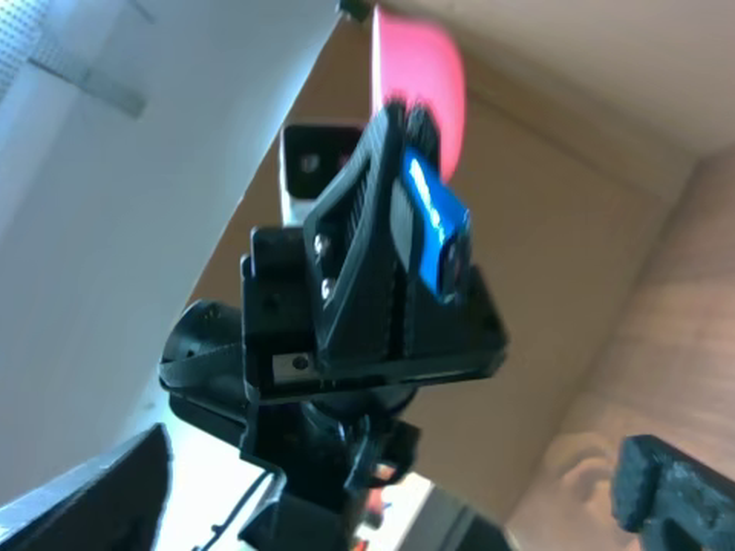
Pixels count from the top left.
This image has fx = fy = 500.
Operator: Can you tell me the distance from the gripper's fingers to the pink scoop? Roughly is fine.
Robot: 5 in
